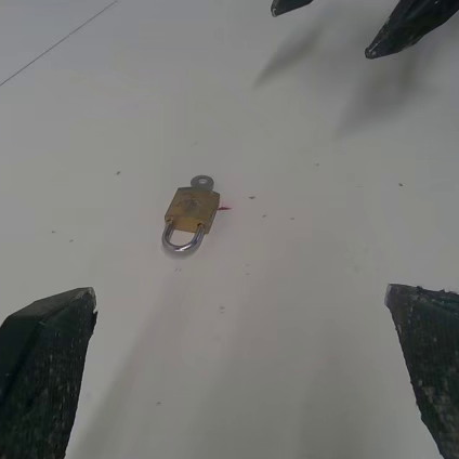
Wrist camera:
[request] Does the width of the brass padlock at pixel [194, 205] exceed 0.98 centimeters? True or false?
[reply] true
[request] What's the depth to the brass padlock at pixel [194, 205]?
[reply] 21.9 centimeters
